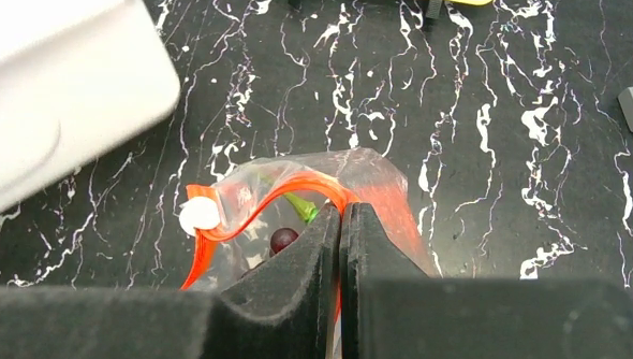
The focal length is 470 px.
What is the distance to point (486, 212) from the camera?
1.357 feet

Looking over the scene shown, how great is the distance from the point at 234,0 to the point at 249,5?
1.7 centimetres

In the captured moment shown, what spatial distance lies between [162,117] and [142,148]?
52mm

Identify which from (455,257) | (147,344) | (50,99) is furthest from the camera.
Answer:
(455,257)

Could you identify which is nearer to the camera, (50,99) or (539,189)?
(50,99)

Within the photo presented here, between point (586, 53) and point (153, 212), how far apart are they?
0.462 meters

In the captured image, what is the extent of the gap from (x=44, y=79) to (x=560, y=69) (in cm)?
45.4

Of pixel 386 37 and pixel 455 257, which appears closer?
pixel 455 257

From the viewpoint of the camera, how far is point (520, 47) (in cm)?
46.8

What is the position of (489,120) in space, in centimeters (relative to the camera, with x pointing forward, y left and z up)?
(44.2, -17.1, 5.8)

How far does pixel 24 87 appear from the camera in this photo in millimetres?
299

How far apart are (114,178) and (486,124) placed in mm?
351

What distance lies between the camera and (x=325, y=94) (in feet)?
1.503

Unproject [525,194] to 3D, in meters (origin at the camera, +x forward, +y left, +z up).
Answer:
(0.418, -0.195, -0.014)

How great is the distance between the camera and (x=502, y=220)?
1.347 feet

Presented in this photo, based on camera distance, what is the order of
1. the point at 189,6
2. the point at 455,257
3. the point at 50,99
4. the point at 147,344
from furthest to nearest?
the point at 189,6, the point at 455,257, the point at 50,99, the point at 147,344

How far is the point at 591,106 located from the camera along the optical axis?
17.45 inches

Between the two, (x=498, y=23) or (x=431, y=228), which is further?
(x=498, y=23)

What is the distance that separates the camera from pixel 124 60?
13.12 inches

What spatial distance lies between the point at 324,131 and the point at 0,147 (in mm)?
246

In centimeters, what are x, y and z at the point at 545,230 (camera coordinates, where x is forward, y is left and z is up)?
(40.6, -20.9, -4.7)

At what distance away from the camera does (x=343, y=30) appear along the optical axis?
481 millimetres

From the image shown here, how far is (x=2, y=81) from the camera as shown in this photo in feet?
0.938
